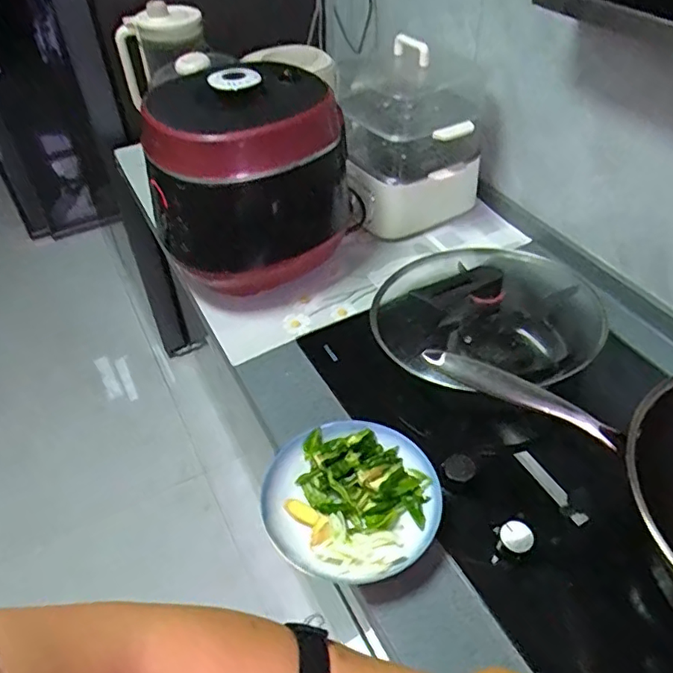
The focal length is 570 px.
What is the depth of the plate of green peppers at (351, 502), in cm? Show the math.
Edges: (260, 502), (443, 502)
True span ≈ 21.4 cm
Span in pixels = 443 − 260 = 183 px
Distance = focal length × true span ÷ span in pixels = 570 × 21.4 ÷ 183 = 66.7 cm
